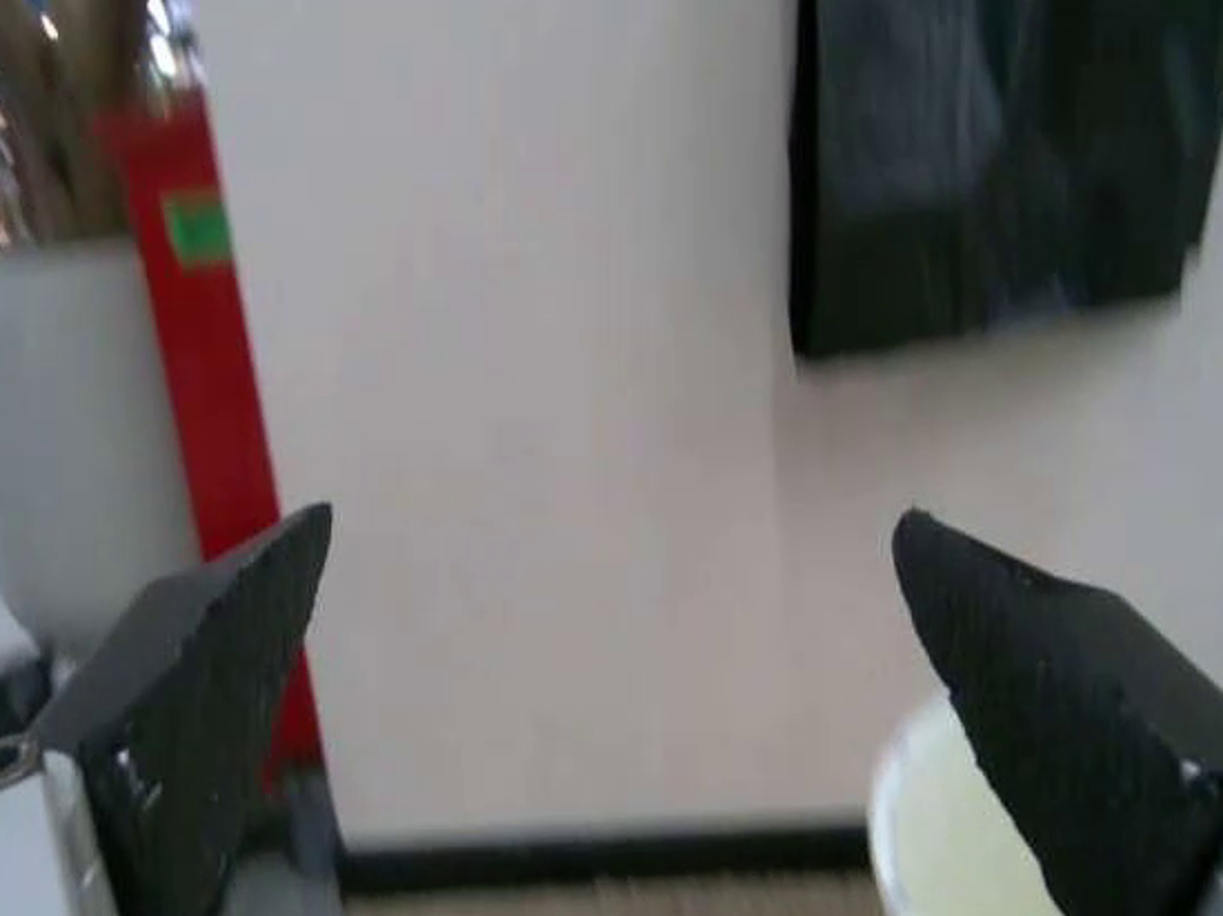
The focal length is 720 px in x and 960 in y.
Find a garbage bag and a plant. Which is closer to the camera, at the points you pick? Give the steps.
Garbage bag: at (1003, 154), depth ≈ 46.8 cm
Plant: at (54, 127), depth ≈ 84.2 cm
Comparison: 46.8 < 84.2
Answer: garbage bag
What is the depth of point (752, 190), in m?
0.540
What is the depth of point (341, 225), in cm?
57.1
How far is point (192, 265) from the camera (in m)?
0.731
